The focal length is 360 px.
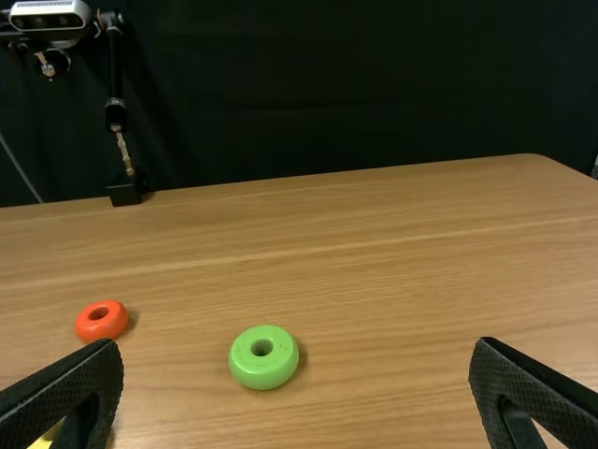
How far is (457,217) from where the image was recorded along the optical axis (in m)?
0.46

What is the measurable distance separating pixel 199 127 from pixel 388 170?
0.36 metres

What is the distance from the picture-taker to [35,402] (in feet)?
0.22

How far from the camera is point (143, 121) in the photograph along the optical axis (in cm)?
68.9

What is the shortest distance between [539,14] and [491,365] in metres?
0.77

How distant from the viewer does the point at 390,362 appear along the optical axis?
0.28m

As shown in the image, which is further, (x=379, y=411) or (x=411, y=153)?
(x=411, y=153)

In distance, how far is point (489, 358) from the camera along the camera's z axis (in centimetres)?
8.5

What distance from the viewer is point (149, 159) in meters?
0.72

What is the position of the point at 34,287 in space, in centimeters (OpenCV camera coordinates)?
(-29.0, 6.9, 40.2)

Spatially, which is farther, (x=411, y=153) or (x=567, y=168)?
(x=411, y=153)

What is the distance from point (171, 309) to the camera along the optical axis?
35.2 cm

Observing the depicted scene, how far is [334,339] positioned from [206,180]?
52.9 centimetres

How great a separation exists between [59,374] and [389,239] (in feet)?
1.28

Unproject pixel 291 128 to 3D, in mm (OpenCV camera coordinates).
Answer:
(-4, -189, 703)

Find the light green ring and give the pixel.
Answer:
(263, 357)

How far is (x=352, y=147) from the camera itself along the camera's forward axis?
72.3 centimetres

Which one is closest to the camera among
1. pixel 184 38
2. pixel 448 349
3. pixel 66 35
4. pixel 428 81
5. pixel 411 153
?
pixel 448 349
